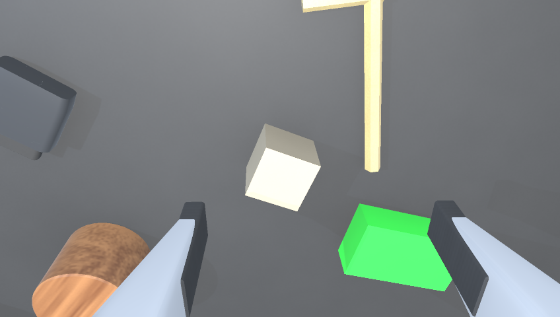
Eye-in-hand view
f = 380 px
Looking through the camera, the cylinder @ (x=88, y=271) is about 16 cm away.
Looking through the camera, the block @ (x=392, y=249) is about 18 cm away.
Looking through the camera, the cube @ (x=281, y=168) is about 15 cm away.
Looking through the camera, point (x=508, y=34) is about 15 cm away.
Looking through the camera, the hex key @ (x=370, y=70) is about 15 cm away.
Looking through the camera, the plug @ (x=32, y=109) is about 14 cm away.
